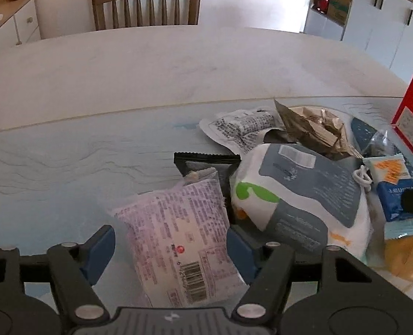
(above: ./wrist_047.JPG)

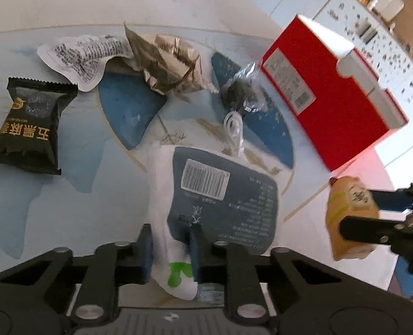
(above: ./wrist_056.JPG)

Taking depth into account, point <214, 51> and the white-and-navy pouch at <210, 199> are 10.9 in apart.
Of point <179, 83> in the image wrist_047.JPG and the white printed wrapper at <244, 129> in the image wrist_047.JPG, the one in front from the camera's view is the white printed wrapper at <244, 129> in the image wrist_047.JPG.
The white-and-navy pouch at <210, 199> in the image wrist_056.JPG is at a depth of 6.6 in.
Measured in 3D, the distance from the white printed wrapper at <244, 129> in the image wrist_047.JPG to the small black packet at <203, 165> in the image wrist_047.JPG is 3.4 in.
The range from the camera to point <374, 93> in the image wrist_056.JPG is 20.2 in.
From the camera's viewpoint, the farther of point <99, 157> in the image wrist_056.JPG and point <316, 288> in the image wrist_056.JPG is point <99, 157> in the image wrist_056.JPG.
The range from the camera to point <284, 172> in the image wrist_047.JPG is 8.2 in.
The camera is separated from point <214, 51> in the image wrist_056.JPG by 14.7 in.
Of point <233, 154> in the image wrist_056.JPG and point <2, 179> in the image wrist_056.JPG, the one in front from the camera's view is point <2, 179> in the image wrist_056.JPG.
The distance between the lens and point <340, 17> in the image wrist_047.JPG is 88.2 in.
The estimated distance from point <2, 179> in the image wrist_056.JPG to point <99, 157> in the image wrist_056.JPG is 3.0 in.
